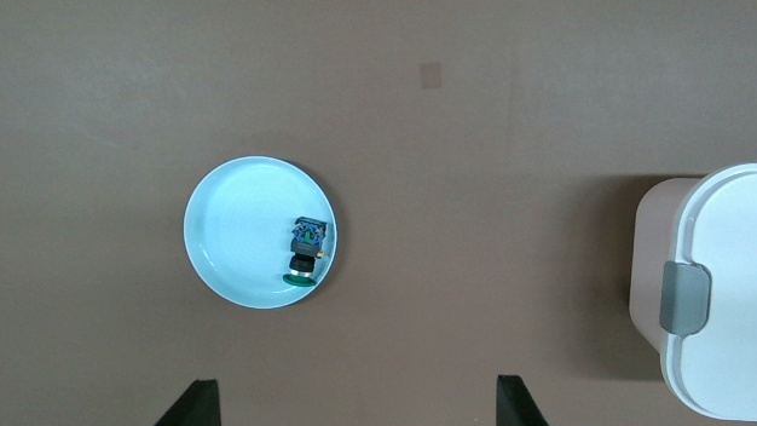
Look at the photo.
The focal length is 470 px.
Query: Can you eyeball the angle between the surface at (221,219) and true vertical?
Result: 88 deg
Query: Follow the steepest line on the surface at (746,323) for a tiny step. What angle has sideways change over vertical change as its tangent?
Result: 90 deg
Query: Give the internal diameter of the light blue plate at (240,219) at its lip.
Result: 17.3 cm
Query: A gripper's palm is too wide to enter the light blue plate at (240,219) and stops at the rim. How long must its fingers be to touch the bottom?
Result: 1.6 cm
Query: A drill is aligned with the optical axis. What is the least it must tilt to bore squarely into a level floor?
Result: 10 deg
